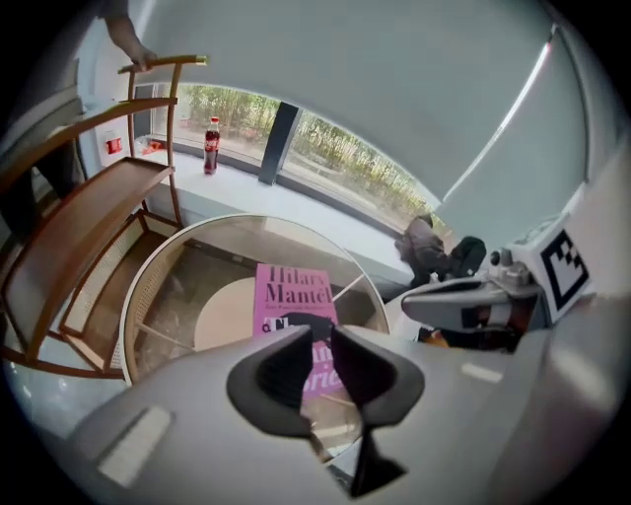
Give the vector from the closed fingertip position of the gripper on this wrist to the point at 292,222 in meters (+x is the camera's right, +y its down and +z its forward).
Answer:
(-0.094, -0.150, 0.360)

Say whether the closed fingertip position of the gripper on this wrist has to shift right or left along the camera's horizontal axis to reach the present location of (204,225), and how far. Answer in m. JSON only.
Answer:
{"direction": "left", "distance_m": 0.297}

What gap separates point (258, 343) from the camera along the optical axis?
6.4 cm

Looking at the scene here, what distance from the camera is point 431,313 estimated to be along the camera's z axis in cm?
11.5

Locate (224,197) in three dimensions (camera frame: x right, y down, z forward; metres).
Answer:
(-0.361, -0.208, 0.493)

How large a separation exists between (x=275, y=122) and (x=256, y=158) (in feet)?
0.925

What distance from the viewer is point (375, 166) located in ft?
2.325

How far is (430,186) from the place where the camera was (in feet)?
1.954

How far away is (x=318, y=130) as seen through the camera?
23.04 inches

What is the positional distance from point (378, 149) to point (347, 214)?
1.280 ft

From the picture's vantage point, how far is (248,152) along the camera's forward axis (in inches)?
26.73

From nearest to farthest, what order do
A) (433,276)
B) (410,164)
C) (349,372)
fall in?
(349,372)
(410,164)
(433,276)

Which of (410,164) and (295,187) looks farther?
(295,187)

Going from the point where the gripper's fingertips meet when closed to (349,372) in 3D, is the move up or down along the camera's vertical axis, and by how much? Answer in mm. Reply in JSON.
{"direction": "down", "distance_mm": 26}

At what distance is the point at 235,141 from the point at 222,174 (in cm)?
23.6

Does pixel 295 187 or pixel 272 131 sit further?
pixel 295 187

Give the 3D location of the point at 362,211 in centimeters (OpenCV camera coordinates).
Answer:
(25.3, -23.7, 83.1)

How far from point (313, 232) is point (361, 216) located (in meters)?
0.471

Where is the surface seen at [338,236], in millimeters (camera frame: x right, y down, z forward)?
(88, -71, 656)

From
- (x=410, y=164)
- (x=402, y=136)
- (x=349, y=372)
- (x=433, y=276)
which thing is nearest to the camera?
(x=349, y=372)

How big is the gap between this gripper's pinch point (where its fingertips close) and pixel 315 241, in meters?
0.393

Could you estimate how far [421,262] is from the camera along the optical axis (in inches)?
28.88

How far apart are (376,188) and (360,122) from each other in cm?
42.1

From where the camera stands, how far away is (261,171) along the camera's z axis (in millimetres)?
621

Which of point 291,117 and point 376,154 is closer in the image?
point 291,117

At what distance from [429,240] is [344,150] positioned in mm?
676

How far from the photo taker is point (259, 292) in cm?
25.9
